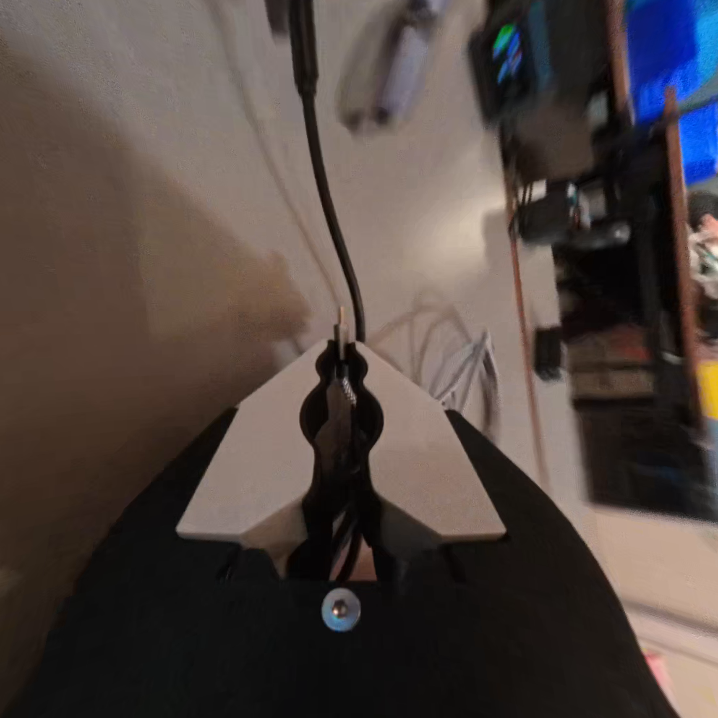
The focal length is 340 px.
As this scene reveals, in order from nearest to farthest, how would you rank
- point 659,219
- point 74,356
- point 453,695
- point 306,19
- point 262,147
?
1. point 453,695
2. point 74,356
3. point 306,19
4. point 262,147
5. point 659,219

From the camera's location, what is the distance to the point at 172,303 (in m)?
0.114

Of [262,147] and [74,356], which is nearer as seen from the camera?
[74,356]

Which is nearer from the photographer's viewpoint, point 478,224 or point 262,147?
point 262,147

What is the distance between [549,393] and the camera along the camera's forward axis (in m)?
0.423

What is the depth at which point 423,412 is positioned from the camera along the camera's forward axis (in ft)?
0.313

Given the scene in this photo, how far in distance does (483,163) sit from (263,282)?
285 millimetres

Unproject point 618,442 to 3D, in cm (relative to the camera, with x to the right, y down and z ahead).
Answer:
(245.8, 81.2, 330.2)

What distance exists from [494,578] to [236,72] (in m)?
0.189

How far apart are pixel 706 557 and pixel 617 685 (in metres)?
4.434

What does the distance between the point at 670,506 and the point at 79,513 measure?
4.324 m

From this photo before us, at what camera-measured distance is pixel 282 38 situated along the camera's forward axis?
161 mm

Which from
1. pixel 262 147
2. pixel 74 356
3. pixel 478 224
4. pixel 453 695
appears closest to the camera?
pixel 453 695

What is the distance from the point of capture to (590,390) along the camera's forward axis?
11.488 feet

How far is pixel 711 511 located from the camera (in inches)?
114.62

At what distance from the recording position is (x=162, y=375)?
109 mm

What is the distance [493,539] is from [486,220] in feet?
1.056

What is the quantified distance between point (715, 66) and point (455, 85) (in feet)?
6.861

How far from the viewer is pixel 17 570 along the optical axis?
0.258 feet

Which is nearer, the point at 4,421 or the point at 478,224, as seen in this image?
the point at 4,421

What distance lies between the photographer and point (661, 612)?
3.177 m

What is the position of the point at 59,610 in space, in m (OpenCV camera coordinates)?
(-0.080, 0.067, 0.083)

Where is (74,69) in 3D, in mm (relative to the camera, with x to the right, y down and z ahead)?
(-84, -85, 100)
